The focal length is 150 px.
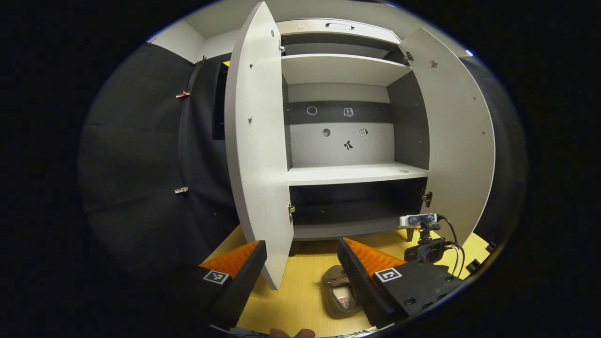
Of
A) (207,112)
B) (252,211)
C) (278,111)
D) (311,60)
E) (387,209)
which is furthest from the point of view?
(207,112)

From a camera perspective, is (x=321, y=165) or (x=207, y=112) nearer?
(x=321, y=165)

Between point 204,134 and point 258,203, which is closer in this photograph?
point 258,203

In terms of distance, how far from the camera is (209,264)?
0.079 meters

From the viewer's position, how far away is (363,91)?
0.589m

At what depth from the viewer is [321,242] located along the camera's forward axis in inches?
21.47

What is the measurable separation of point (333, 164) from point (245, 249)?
1.993 feet

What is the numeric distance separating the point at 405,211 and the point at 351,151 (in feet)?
1.279

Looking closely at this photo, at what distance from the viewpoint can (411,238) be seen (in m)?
0.420

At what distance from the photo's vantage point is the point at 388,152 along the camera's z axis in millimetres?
645

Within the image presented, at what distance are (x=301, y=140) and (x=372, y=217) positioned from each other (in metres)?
0.475

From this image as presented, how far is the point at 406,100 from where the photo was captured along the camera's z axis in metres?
0.435

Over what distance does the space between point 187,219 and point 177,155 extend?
0.483 metres

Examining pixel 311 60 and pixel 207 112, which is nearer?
pixel 311 60

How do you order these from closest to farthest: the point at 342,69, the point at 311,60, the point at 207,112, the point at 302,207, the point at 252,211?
the point at 252,211, the point at 311,60, the point at 342,69, the point at 302,207, the point at 207,112

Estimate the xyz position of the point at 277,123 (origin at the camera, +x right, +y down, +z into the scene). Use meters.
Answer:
(-0.051, -0.121, 0.315)

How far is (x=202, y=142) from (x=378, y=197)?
108.6 centimetres

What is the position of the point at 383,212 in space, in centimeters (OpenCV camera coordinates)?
(33.4, 18.7, 51.4)

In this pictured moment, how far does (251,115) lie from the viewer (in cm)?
17.9

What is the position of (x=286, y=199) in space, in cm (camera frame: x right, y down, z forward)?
(-3.6, 8.5, 38.7)

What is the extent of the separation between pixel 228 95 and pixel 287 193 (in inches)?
12.50

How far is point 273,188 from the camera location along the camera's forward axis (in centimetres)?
26.9

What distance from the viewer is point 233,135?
0.459ft
